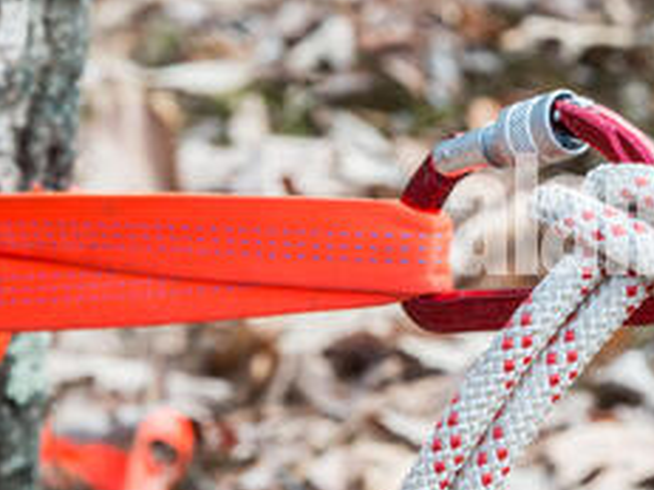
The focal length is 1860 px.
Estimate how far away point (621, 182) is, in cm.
44.0
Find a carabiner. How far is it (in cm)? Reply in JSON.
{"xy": [502, 148], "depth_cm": 44.5}
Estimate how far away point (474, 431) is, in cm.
43.4
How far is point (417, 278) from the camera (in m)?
0.47
